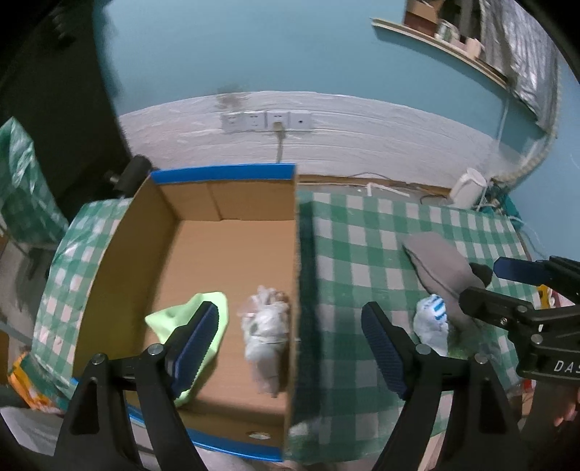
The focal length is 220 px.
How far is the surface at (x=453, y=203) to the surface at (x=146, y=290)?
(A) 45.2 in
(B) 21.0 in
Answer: A
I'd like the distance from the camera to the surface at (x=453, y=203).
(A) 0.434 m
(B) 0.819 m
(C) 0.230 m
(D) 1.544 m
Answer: B
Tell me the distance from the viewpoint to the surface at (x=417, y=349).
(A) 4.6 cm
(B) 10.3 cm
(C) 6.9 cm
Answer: C
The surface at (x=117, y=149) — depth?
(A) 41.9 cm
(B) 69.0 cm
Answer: B
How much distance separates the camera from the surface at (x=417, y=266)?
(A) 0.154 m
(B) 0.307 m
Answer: B
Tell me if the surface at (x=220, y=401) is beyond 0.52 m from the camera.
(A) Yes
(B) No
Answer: B
